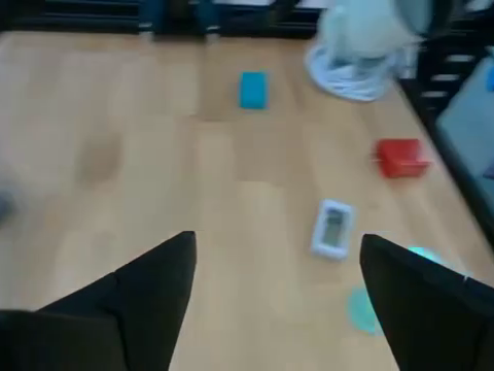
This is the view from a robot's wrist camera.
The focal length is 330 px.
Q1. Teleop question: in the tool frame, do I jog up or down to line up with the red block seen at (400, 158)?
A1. down

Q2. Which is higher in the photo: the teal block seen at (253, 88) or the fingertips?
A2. the teal block seen at (253, 88)

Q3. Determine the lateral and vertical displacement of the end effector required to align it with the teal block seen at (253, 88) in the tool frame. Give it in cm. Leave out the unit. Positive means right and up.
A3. [-0.1, 2.8]

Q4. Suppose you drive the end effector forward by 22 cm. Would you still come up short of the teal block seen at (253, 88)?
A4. yes

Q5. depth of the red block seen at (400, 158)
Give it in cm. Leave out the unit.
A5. 41.4

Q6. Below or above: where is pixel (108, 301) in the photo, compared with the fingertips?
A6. below

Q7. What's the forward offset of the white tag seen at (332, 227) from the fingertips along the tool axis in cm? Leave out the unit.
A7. 23.0

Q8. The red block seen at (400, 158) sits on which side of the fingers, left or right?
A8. right

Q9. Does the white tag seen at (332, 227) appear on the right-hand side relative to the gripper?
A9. yes

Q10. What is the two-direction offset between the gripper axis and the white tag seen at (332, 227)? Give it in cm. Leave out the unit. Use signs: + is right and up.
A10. [8.3, -10.7]

